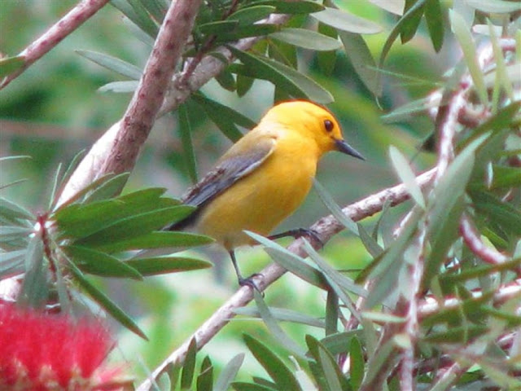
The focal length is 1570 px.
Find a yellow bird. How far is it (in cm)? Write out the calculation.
Pixel: (264, 176)
Edge pixels: (200, 233), (327, 111)
Apparent span = sqrt((327 - 200)^2 + (233 - 111)^2) = 176 px
Actual span ≈ 7.0 cm
Distance = focal length * actual span / apparent span = 1570 * 7.0 / 176 = 62.4 cm
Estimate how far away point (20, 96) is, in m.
0.878
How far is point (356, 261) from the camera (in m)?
0.730
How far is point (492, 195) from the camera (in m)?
0.362
